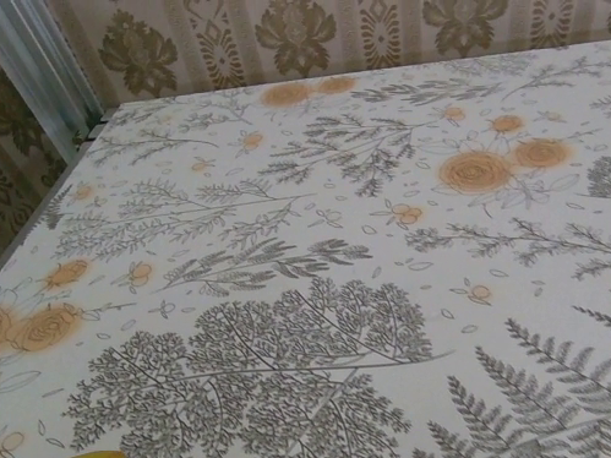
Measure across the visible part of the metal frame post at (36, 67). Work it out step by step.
Physical size ~ 5.5 cm
Opposite edges: (13, 83), (68, 46)
Apparent size = sqrt((68 - 13)**2 + (83 - 46)**2) = 66 px
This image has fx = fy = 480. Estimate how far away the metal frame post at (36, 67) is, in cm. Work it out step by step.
Depth = focal length * physical size / apparent size = 480 * 5.5 / 66 = 40.0 cm
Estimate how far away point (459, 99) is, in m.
0.33
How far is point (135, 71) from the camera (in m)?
0.43
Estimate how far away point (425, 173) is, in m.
0.28
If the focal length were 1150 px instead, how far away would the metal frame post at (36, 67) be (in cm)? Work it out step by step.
Depth = focal length * physical size / apparent size = 1150 * 5.5 / 66 = 95.8 cm
